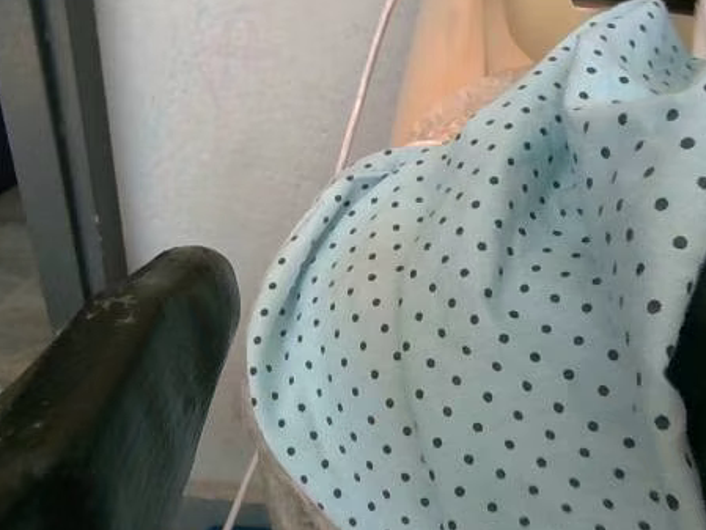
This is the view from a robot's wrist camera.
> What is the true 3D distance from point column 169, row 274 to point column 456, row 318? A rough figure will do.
Close to 5 cm.
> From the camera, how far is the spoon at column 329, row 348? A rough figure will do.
I can't see the spoon here.
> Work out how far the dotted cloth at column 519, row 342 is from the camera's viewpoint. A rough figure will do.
Its depth is about 10 cm.
